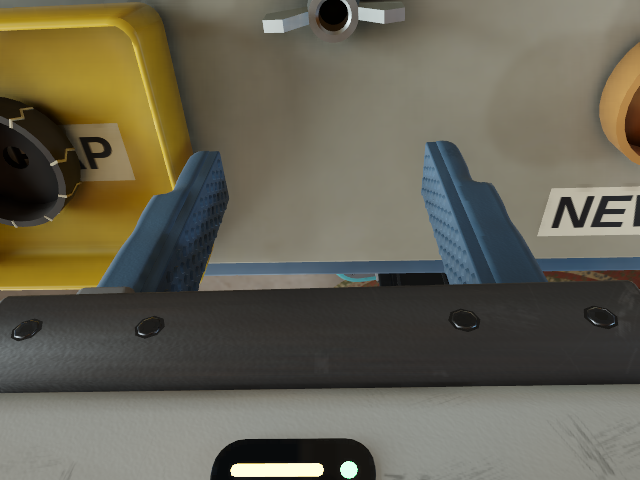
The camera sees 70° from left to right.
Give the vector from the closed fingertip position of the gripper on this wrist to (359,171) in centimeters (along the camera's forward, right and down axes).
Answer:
(4.9, 1.7, -0.7)

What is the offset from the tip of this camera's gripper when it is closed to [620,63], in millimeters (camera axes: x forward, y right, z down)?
(13, 115, -44)

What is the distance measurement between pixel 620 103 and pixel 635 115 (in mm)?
24

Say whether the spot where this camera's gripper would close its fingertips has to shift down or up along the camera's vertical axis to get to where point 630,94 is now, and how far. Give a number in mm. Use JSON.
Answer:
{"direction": "up", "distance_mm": 30}

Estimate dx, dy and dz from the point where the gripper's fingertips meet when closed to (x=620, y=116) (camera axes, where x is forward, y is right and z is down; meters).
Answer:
(0.012, 0.114, -0.023)

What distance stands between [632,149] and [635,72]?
3.5cm

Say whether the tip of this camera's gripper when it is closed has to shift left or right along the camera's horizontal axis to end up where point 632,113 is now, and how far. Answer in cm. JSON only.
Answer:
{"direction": "right", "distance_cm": 12.8}

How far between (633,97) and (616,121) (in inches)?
0.74

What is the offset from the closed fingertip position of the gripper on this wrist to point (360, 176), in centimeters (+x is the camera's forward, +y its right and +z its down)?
(5.1, 1.8, -0.5)

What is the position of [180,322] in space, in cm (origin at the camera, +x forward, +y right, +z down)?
(7.4, -2.3, 1.4)

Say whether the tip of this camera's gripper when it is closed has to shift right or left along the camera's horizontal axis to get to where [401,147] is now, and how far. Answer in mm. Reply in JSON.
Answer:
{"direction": "right", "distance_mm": 36}

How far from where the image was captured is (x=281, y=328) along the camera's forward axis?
0.072 metres

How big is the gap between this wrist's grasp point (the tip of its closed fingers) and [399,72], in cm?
5.8

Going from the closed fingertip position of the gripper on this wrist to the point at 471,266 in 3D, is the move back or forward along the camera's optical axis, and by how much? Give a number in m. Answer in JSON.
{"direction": "back", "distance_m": 0.059}

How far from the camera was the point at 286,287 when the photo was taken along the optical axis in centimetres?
144.4

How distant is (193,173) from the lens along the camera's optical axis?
0.144 metres

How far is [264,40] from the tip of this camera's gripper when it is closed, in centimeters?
6.1

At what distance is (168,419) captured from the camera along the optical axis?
5.9 cm

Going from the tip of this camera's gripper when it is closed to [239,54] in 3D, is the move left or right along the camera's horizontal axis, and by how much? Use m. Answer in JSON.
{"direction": "left", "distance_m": 0.033}

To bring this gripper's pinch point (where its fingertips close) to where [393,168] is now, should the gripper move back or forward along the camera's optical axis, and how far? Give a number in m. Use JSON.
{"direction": "forward", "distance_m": 0.048}
